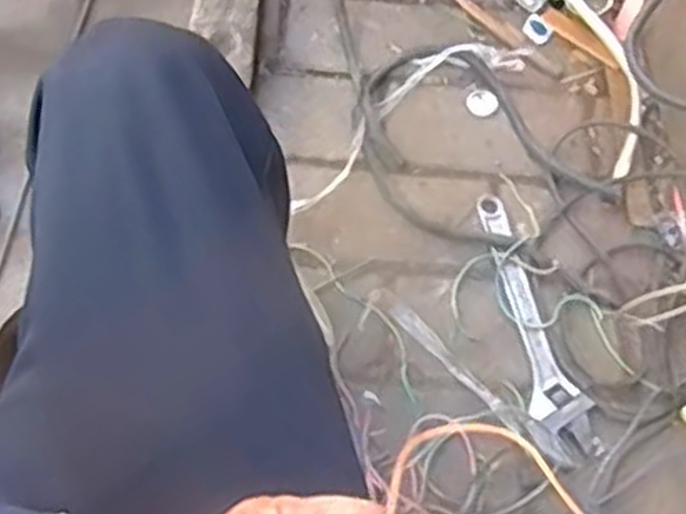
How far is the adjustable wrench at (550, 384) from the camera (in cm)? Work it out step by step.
Opposite edges: (502, 202), (568, 464)
True span parallel to the image plane: about 28.2 cm
Span in the image = sqrt((568 - 502)^2 + (464 - 202)^2) = 270 px
Focal length: about 910 px
Distance from the camera = focal length * true span / span in the image = 910 * 28.2 / 270 = 95.0 cm
